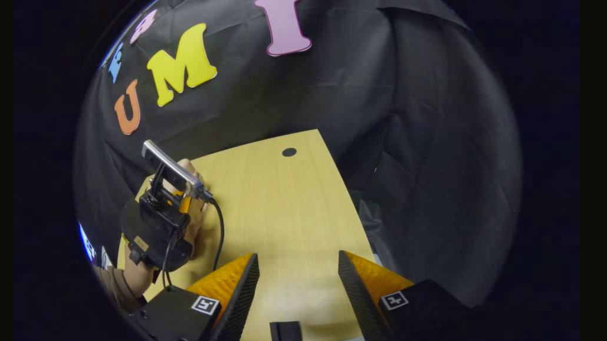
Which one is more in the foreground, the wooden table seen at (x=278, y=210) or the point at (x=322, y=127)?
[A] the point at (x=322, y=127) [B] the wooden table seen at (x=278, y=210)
B
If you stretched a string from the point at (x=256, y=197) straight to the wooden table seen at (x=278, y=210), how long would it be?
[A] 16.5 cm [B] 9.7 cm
B
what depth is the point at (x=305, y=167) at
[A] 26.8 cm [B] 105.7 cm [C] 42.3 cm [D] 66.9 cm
D
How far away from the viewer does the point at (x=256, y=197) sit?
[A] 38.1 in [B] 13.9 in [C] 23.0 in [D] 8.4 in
C
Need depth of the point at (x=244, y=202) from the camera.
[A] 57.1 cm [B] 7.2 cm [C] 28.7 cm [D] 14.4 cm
A
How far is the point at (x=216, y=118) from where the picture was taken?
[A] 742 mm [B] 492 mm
A
